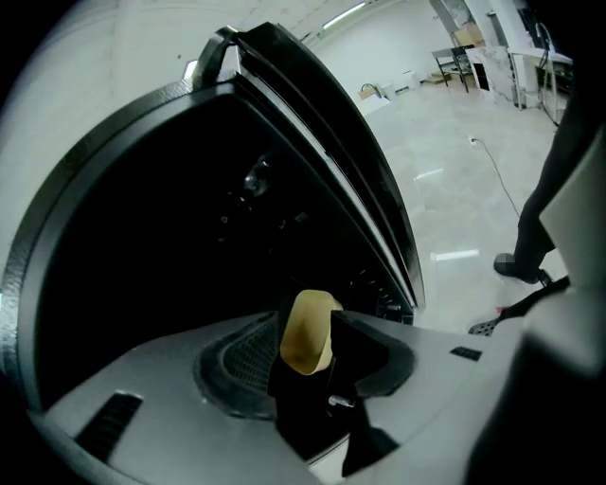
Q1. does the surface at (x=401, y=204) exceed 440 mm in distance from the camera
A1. Nope.

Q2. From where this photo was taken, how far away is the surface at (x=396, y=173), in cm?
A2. 132.7 cm.

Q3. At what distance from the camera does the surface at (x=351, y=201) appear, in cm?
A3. 17.7 cm.

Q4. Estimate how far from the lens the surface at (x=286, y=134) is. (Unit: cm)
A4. 11.7 cm.

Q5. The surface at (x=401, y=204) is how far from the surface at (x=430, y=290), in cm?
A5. 87.4 cm.

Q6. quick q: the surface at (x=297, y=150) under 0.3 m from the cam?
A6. Yep.

